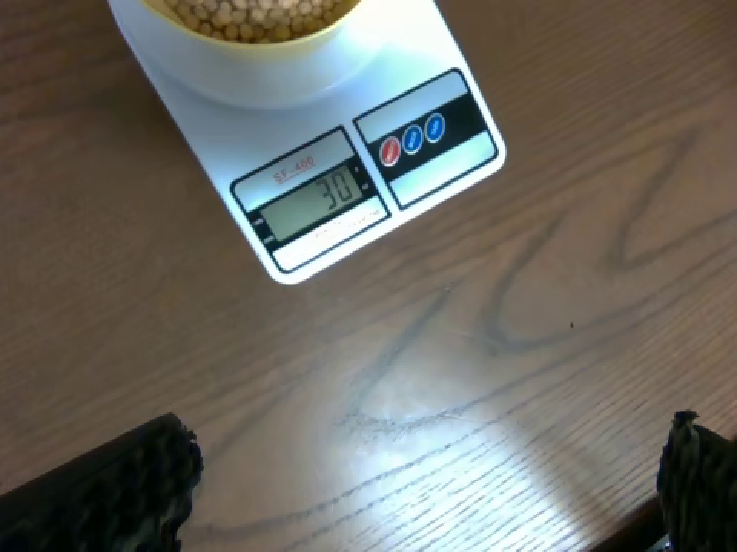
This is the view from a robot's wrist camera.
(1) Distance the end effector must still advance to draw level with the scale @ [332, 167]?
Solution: 0.195 m
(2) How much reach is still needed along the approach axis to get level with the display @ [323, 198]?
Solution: 0.190 m
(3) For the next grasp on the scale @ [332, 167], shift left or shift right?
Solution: left
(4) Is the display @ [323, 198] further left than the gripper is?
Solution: yes
